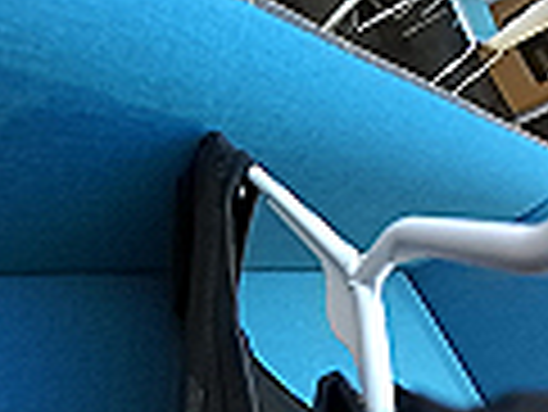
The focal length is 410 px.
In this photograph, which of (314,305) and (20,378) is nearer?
(20,378)

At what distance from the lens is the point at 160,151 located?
0.314 m

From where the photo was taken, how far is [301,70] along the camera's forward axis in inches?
12.63

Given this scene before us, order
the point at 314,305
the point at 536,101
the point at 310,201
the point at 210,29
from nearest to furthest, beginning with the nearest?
1. the point at 210,29
2. the point at 310,201
3. the point at 314,305
4. the point at 536,101

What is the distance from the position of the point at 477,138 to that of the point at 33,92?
460 millimetres

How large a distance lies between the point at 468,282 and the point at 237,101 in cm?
67.0

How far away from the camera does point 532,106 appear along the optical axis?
3.383 metres

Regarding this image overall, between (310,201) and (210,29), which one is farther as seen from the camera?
(310,201)

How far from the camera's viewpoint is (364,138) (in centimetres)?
39.4

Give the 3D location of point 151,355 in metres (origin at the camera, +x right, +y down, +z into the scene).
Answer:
(-0.134, 0.164, 0.440)

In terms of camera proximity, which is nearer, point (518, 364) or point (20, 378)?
point (20, 378)

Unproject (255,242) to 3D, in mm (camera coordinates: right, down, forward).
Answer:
(-23, 47, 521)

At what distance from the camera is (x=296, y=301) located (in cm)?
64.0

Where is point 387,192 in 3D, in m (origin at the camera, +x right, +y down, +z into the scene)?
(0.135, -0.016, 0.483)

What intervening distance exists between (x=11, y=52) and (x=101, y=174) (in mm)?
111

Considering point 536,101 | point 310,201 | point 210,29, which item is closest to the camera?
point 210,29

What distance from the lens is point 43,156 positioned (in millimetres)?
282

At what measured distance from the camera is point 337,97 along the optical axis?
1.153 ft

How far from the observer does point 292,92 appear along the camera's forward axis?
12.81 inches

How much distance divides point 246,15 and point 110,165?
5.81 inches

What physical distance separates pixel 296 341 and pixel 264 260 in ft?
0.440

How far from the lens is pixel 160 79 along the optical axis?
0.269m

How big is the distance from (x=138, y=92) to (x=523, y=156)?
531 mm
